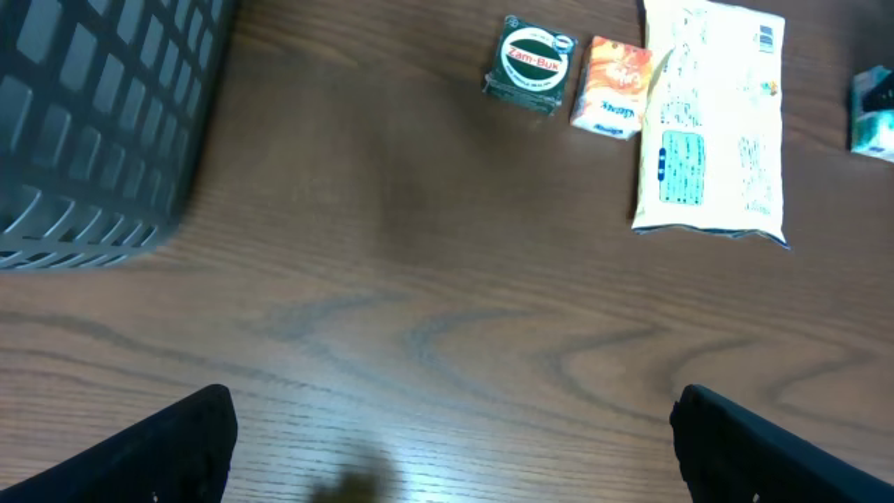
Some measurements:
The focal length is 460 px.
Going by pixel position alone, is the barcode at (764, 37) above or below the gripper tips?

above

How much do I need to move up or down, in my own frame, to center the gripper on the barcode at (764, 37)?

up: 0.069m

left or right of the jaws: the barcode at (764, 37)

right

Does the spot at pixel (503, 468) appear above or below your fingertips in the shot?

below

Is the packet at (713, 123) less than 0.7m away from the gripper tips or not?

yes

